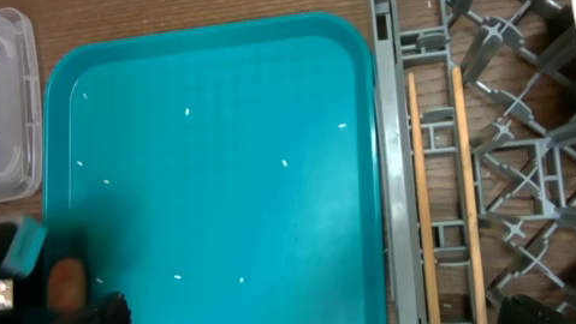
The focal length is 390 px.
Operator: Is the surface at (333, 37) or is the surface at (95, 172) the farther one from the camera?
Robot: The surface at (95, 172)
Operator: I want to know how far the surface at (202, 275) is from the camera. No need to be exact.
Robot: About 33 centimeters
Operator: What is the depth value of the surface at (9, 162)? No need to be exact.
Robot: About 39 centimeters
Operator: distance from the surface at (89, 19) to the surface at (95, 172)? No need to be exact.
Robot: About 15 centimeters
Operator: Depth comparison between the surface at (456, 114) and the surface at (76, 130): which is farther?
Robot: The surface at (76, 130)
Operator: Please tell me the depth of the surface at (89, 19) as seen from the camera. No need to be exact.
Robot: About 39 centimeters
Operator: Give the 3D distance separating the surface at (76, 130) and the surface at (456, 114). No need to be exact.
Robot: About 33 centimeters
